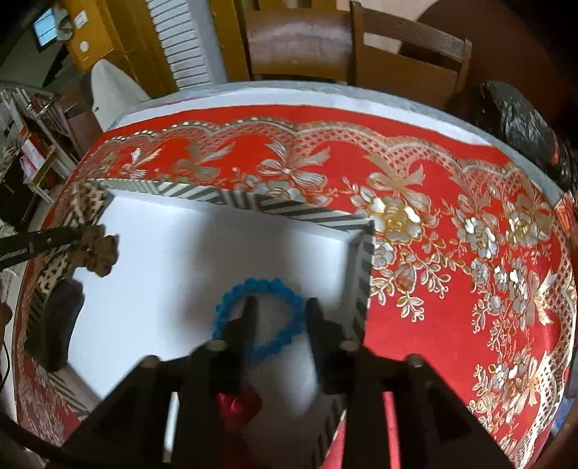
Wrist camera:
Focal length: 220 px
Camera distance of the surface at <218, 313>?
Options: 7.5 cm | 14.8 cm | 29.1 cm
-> 14.8 cm
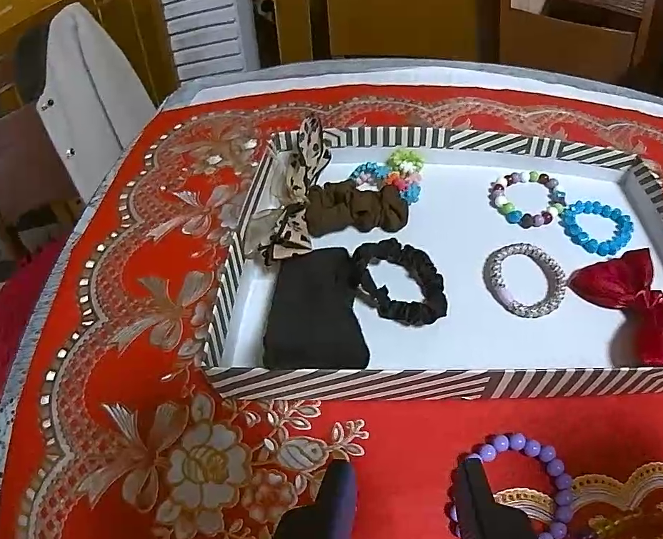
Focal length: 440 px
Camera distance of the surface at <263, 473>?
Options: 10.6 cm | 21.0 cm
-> 21.0 cm
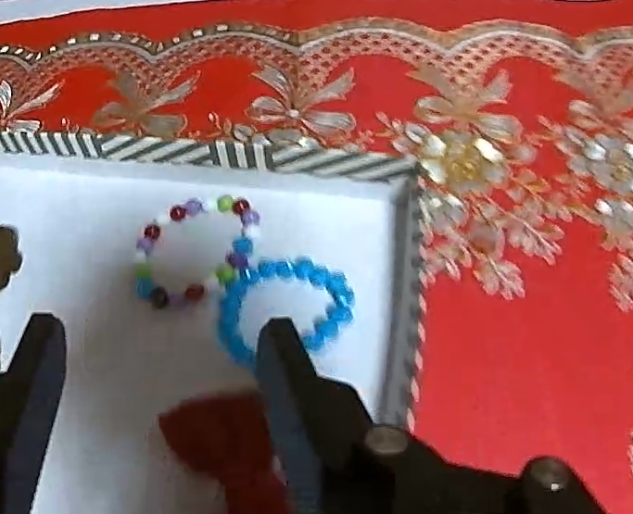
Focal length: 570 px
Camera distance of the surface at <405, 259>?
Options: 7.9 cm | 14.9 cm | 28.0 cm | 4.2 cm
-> 28.0 cm
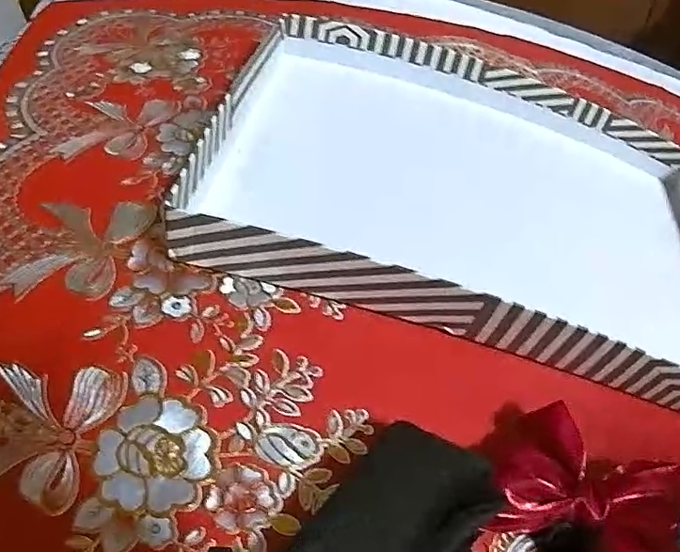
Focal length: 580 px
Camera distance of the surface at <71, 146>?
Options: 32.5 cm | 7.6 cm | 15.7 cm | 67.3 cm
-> 32.5 cm
